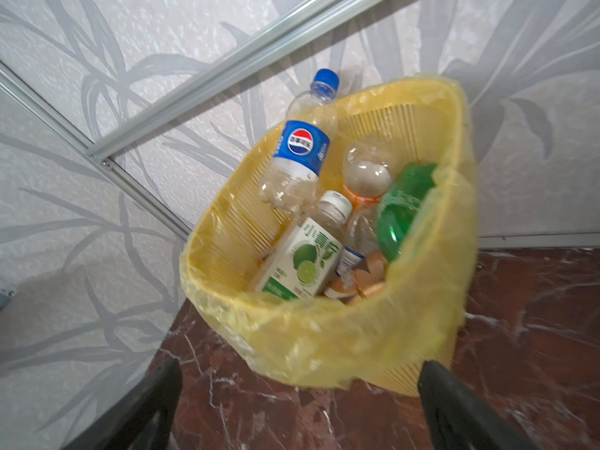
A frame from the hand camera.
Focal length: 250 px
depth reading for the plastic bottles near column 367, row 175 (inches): 11.7
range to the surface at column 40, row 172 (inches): 21.8
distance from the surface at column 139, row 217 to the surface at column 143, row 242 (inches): 2.7
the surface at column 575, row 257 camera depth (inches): 13.8
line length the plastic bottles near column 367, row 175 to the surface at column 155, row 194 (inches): 25.3
